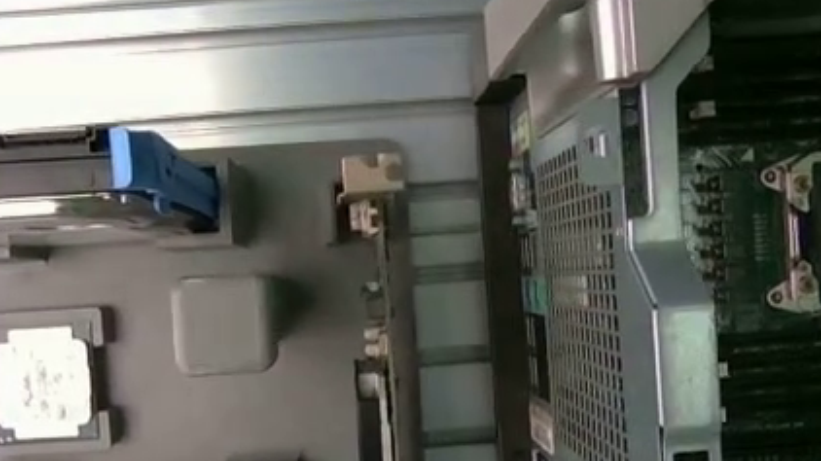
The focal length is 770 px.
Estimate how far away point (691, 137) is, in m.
0.35
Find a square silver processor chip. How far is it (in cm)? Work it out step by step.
Location: (39, 368)
Endpoints: (38, 329), (46, 438)
Apparent size = sqrt((46 - 38)^2 + (438 - 329)^2) = 109 px
True size: about 5.0 cm
Distance = focal length * true size / apparent size = 770 * 5.0 / 109 = 35.3 cm
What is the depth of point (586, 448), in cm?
27.3
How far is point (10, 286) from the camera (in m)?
0.36
